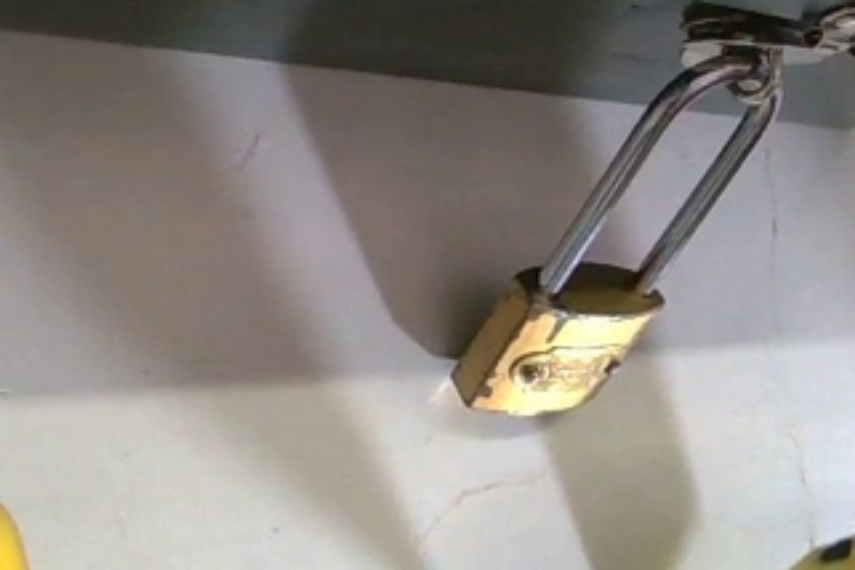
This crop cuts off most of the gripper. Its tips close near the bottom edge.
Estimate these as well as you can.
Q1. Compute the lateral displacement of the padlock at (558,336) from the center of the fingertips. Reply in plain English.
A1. Something like 0.8 inches to the right.

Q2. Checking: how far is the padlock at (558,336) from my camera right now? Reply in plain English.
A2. Its depth is about 6.7 inches.

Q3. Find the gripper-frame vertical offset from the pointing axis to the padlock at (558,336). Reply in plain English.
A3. The gripper should go 1.1 inches down.

